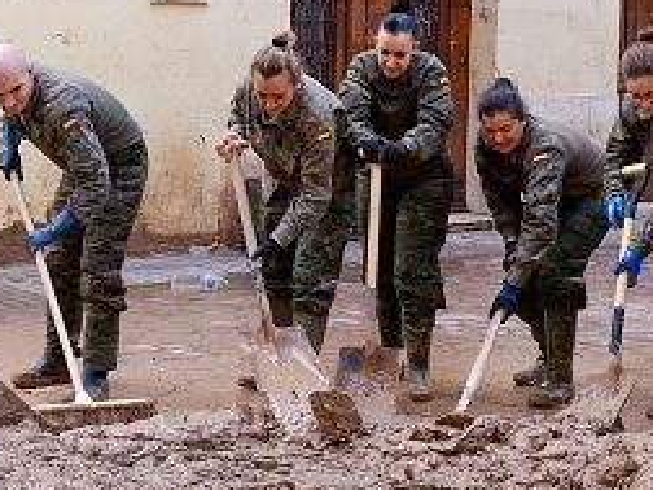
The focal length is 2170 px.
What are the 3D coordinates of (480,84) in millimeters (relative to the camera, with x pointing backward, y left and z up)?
(-15162, -1079, 1125)

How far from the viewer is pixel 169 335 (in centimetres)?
1027

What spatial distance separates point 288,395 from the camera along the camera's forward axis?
7.90 m

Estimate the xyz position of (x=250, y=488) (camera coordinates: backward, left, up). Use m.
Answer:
(-6.73, 0.24, -0.75)

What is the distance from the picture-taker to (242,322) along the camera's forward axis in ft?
35.2

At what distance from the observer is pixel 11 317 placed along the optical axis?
10.7 meters

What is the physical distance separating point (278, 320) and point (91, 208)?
1176 millimetres

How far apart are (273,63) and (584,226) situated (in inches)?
57.2

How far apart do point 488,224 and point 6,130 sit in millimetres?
6794

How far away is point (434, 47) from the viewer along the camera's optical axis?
1514 cm

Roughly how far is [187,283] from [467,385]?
404 cm

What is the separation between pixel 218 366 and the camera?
30.9 ft

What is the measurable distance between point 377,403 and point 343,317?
7.75 ft

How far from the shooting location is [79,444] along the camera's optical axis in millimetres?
7010

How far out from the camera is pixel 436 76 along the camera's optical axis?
29.4 ft

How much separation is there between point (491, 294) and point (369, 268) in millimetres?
3049

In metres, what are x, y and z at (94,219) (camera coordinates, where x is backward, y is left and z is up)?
(-8.35, 0.90, 0.10)

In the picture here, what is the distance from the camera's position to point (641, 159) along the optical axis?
28.4 ft
